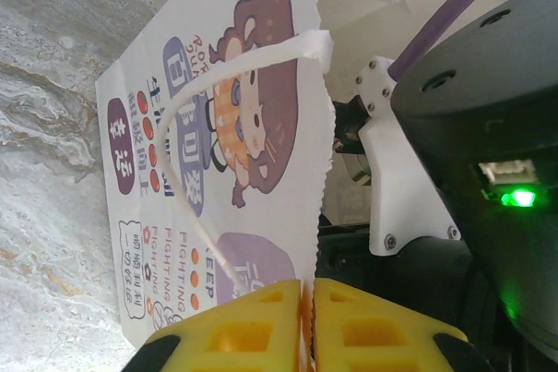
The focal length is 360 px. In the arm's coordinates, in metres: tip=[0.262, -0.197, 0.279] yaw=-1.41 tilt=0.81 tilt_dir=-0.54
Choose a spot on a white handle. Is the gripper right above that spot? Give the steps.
White handle: pixel (263, 59)
Where the gripper would land: (174, 254)
Offset right in the picture ≈ -0.009 m, after correcting for the viewing angle (in raw pixels, the point is right of the landing spot)
Offset up in the picture ≈ 0.065 m
Picture right, in the arm's axes = (cos(yaw), sin(yaw)) = (cos(-1.41), sin(-1.41)) = (0.160, -0.987)
Picture up, in the arm's axes = (-sin(yaw), cos(yaw)) = (0.987, 0.160)
Move = offset right × picture right + offset up × picture up = -0.009 × (0.160, -0.987) + 0.065 × (0.987, 0.160) = (0.063, 0.019) m
Target = tip + move = (0.262, -0.197) + (0.063, 0.019) = (0.325, -0.178) m
Length of the move = √(0.063² + 0.019²) = 0.066 m
Lined up (within 0.02 m)? 0.066 ≥ 0.02, so no
